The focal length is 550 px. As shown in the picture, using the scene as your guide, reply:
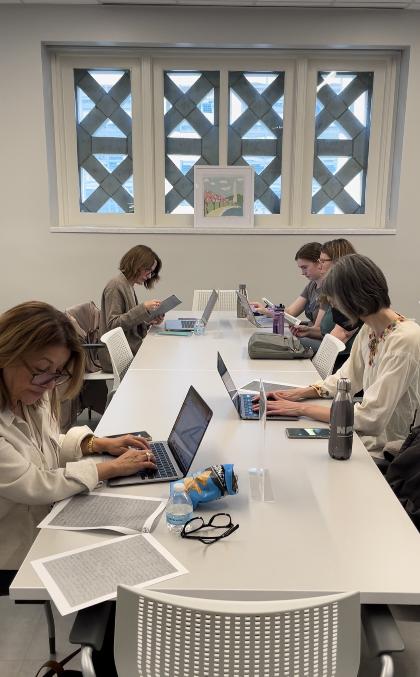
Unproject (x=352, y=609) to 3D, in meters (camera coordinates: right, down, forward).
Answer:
(0.25, 0.47, 0.96)

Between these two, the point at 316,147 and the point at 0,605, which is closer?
the point at 0,605

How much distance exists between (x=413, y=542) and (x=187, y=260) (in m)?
4.48

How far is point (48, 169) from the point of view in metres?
5.37

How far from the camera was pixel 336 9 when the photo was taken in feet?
16.8

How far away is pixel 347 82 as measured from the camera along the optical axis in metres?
5.56

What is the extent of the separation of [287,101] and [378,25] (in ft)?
3.42

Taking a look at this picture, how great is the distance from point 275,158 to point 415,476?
4540 millimetres

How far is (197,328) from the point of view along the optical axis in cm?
402

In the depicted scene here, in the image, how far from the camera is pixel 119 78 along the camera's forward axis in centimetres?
549

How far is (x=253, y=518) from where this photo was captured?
150 centimetres

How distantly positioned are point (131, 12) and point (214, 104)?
1102mm

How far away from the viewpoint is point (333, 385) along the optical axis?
2.46 metres

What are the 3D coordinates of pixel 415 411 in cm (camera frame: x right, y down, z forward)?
(85, 30, 228)

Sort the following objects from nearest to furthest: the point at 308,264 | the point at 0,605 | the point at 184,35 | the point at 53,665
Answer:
the point at 53,665, the point at 0,605, the point at 308,264, the point at 184,35

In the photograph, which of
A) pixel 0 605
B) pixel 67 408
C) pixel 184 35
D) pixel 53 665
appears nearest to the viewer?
pixel 53 665

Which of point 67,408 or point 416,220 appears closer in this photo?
point 67,408

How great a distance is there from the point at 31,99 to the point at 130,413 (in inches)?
162

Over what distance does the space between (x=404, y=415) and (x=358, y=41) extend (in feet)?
14.2

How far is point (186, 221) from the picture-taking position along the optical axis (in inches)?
226

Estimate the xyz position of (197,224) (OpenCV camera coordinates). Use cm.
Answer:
(-13, -116, 562)

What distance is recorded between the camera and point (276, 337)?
3.41 m

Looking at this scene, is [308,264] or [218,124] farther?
[218,124]
